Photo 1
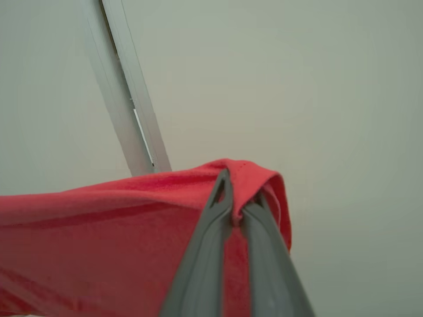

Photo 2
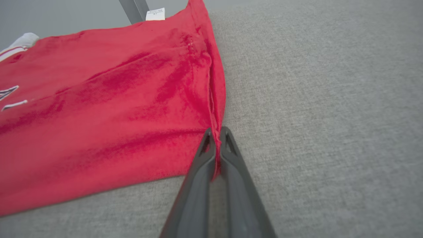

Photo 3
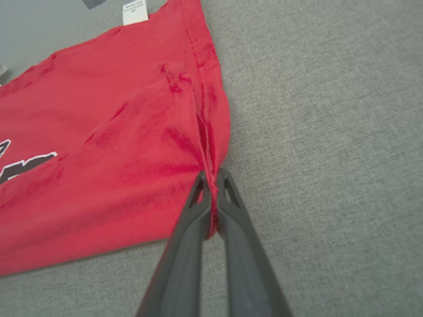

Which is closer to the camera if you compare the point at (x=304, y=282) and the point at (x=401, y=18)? point at (x=304, y=282)
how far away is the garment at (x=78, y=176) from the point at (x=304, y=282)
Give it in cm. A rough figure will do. 16
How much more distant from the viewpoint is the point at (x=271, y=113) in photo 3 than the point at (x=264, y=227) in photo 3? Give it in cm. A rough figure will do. 2
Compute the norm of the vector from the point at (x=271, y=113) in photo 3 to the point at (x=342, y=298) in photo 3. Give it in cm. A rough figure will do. 10
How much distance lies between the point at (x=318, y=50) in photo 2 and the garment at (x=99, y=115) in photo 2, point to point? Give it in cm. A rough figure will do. 19
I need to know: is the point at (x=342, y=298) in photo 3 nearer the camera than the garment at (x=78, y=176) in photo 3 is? yes
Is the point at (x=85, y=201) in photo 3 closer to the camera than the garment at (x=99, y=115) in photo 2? no
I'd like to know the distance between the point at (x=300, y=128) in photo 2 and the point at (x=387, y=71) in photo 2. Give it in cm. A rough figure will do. 10
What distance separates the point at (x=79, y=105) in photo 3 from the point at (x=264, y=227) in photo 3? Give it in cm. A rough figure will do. 19
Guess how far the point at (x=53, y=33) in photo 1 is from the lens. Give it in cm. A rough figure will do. 37
